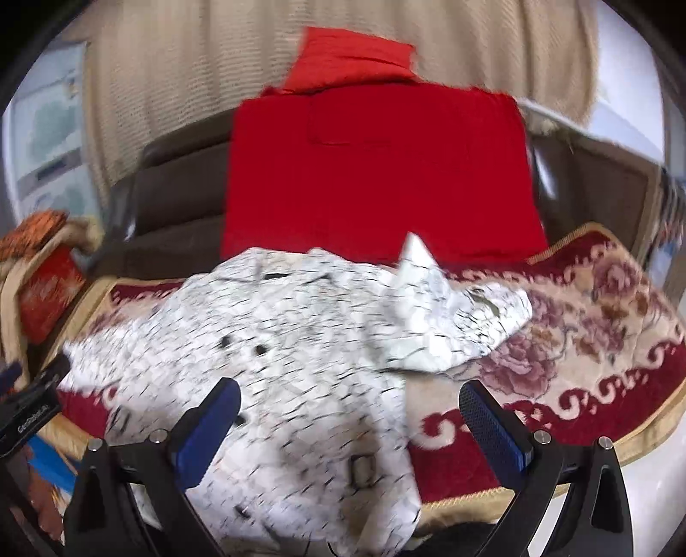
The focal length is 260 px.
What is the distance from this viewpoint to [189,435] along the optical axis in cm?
6.7

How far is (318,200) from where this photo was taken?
64.3 cm

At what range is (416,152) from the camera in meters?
0.610

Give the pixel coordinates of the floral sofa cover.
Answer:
(600, 325)

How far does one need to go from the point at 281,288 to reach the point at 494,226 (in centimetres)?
54.9

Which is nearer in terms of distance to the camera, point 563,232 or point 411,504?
point 411,504

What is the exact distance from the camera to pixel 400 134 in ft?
1.999

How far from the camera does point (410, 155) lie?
612 mm

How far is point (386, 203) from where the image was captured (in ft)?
2.066

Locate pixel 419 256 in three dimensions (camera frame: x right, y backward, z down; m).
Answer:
(0.097, -0.339, -0.055)

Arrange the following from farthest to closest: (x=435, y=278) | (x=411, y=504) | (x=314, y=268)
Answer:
(x=314, y=268), (x=435, y=278), (x=411, y=504)

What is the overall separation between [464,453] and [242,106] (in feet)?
3.305

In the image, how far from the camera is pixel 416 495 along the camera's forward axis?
193 millimetres

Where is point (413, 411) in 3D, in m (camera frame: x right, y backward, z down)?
(0.075, -0.270, 0.127)

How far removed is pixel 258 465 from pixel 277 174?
669 mm

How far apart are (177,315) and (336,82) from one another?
2.571 feet

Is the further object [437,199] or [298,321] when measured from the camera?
[437,199]

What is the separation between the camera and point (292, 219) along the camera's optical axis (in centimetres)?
64.9
